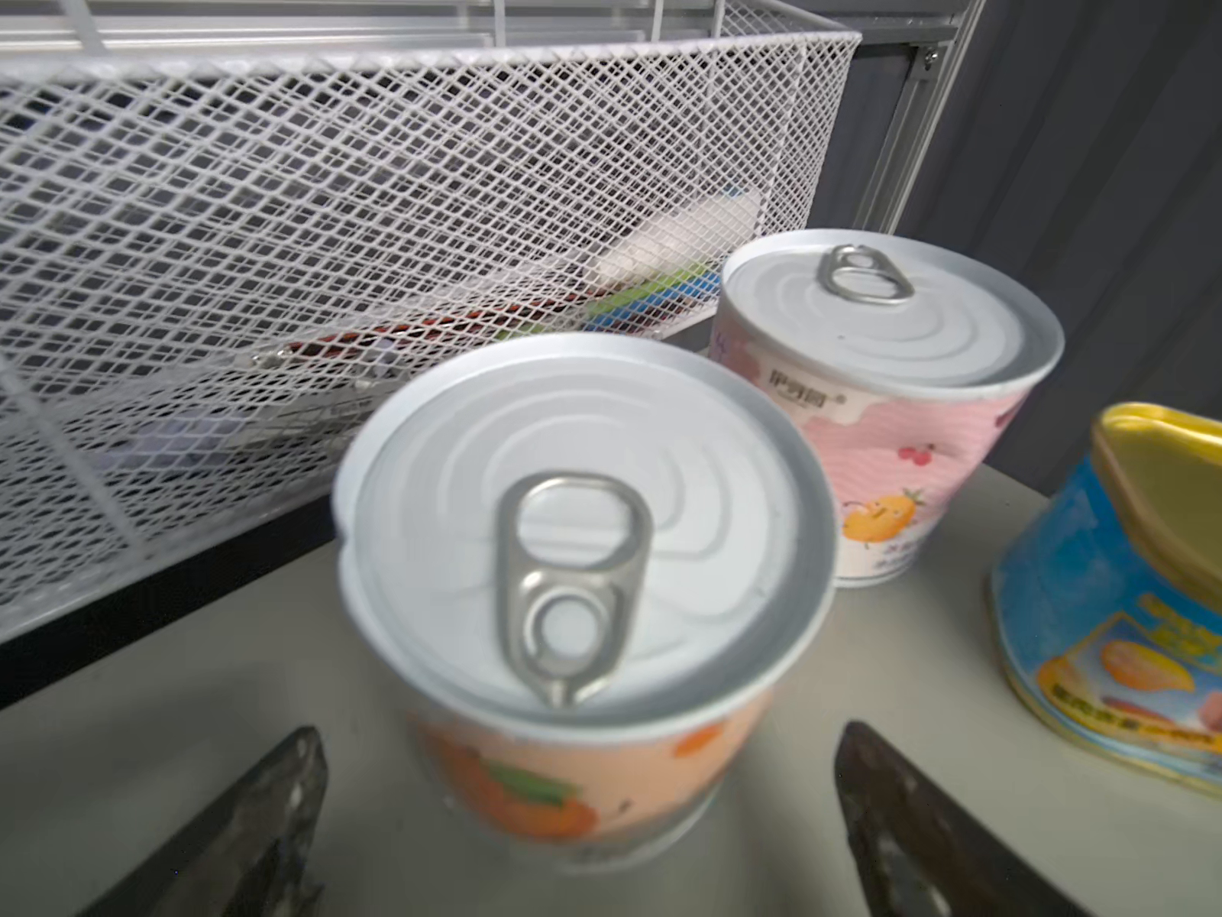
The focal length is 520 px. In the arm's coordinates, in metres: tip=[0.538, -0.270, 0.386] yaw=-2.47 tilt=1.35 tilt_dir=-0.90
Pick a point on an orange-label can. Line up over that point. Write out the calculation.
Orange-label can: at (582, 555)
Where the gripper would land: (573, 755)
Error right in the image: about 0.001 m
Error up in the image: about 0.007 m
Image right, in the arm's axes = (cos(yaw), sin(yaw)) = (cos(-2.47), sin(-2.47)) = (-0.783, -0.622)
Image up, in the arm's axes = (-sin(yaw), cos(yaw)) = (0.622, -0.783)
Move = error right * image right + error up * image up = 0.001 * (-0.783, -0.622) + 0.007 * (0.622, -0.783) = (0.004, -0.006) m
New position = tip + move = (0.538, -0.270) + (0.004, -0.006) = (0.542, -0.276) m
Length of the move = sqrt(0.004^2 + (-0.006)^2) = 0.007 m
Lined up before the move (within 0.02 m)? 0.007 < 0.02, so yes
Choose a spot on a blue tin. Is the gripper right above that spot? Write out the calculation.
Blue tin: at (1144, 659)
Where the gripper would land: (573, 755)
Error right in the image: about 0.110 m
Error up in the image: about 0.011 m
Image right, in the arm's axes = (cos(yaw), sin(yaw)) = (cos(-2.47), sin(-2.47)) = (-0.783, -0.622)
Image up, in the arm's axes = (-sin(yaw), cos(yaw)) = (0.622, -0.783)
Move = error right * image right + error up * image up = 0.110 * (-0.783, -0.622) + 0.011 * (0.622, -0.783) = (-0.079, -0.077) m
New position = tip + move = (0.538, -0.270) + (-0.079, -0.077) = (0.459, -0.347) m
Length of the move = sqrt((-0.079)^2 + (-0.077)^2) = 0.110 m
Lined up (within 0.02 m)? 0.110 >= 0.02, so no
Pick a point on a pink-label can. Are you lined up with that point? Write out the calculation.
Pink-label can: at (891, 334)
Where the gripper would land: (573, 755)
Error right in the image: about 0.075 m
Error up in the image: about 0.068 m
Image right, in the arm's axes = (cos(yaw), sin(yaw)) = (cos(-2.47), sin(-2.47)) = (-0.783, -0.622)
Image up, in the arm's axes = (-sin(yaw), cos(yaw)) = (0.622, -0.783)
Move = error right * image right + error up * image up = 0.075 * (-0.783, -0.622) + 0.068 * (0.622, -0.783) = (-0.016, -0.100) m
New position = tip + move = (0.538, -0.270) + (-0.016, -0.100) = (0.522, -0.370) m
Length of the move = sqrt((-0.016)^2 + (-0.100)^2) = 0.101 m
Lined up (within 0.02 m)? 0.101 >= 0.02, so no
